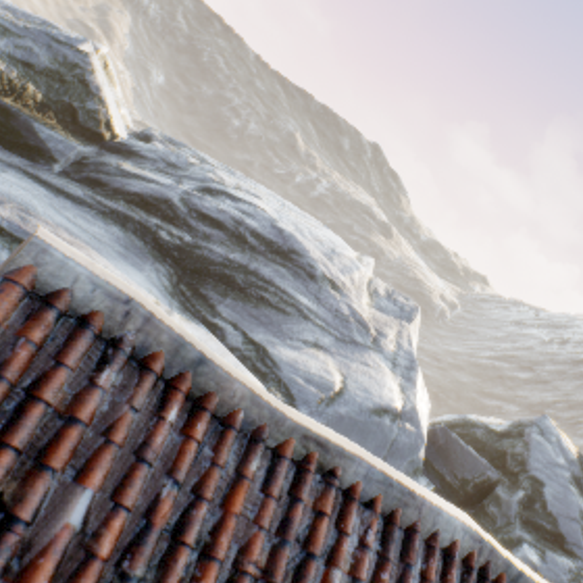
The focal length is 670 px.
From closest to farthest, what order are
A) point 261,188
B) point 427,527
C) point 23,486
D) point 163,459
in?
1. point 23,486
2. point 163,459
3. point 427,527
4. point 261,188

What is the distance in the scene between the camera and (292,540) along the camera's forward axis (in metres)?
3.90

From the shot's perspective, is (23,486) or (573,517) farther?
(573,517)

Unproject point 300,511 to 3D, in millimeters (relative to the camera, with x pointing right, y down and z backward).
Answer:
(99, 1189, -3979)

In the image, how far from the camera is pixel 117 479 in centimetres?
347

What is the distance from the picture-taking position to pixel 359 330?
845 inches

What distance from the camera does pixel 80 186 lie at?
2045 centimetres

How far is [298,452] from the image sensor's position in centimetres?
413

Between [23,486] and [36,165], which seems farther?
[36,165]

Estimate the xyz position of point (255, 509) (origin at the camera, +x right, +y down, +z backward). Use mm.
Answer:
(-144, 1126, -3864)

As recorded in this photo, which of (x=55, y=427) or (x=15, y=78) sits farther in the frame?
(x=15, y=78)

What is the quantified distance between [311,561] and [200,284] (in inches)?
637

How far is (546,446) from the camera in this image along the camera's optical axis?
22439 millimetres

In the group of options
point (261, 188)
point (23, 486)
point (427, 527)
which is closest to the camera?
point (23, 486)

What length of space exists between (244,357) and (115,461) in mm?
14448

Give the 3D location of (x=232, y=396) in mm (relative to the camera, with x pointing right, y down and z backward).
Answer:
(-281, 549, -3930)

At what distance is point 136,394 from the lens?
3594 millimetres

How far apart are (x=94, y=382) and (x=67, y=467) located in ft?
1.24

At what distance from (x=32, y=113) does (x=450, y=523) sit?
2032 centimetres

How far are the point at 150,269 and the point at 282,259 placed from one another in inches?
179

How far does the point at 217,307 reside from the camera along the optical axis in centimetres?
1908

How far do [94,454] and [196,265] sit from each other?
17.0m

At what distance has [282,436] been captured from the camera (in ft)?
13.4
